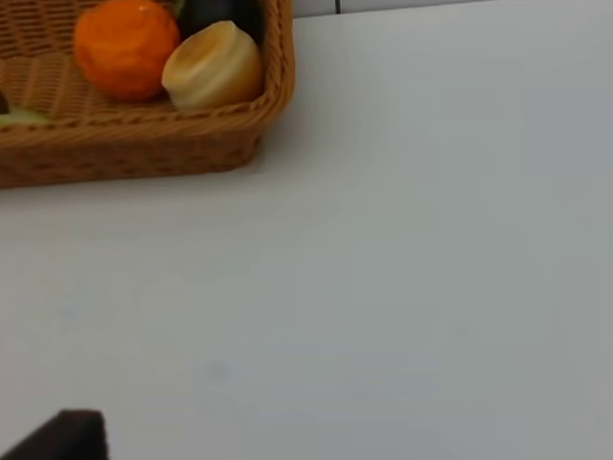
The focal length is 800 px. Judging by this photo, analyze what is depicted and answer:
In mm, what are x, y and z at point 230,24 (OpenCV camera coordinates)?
(-49, -134, 532)

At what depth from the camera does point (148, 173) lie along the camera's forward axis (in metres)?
0.535

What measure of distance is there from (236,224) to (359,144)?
0.105 metres

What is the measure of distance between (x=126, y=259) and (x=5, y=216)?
9.3cm

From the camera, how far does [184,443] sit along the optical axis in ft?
1.335

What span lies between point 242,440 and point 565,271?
205mm

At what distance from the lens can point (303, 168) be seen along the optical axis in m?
0.534

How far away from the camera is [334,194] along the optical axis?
1.691 feet

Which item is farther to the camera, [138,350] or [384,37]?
[384,37]

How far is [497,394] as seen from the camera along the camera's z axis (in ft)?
1.333

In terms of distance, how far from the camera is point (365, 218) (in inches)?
19.63

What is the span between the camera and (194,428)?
1.350 feet

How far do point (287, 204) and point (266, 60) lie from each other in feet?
0.331

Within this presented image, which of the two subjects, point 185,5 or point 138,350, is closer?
point 138,350

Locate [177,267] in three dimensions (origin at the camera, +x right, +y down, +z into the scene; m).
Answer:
(-0.077, 0.023, 0.486)

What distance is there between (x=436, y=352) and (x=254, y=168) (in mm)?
187

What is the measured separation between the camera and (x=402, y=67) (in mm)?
598

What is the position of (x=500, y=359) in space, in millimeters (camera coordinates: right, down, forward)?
(103, 69, 420)

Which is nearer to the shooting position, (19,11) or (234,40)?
(234,40)

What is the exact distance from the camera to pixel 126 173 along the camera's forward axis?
0.534 meters

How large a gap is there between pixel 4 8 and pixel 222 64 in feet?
0.706
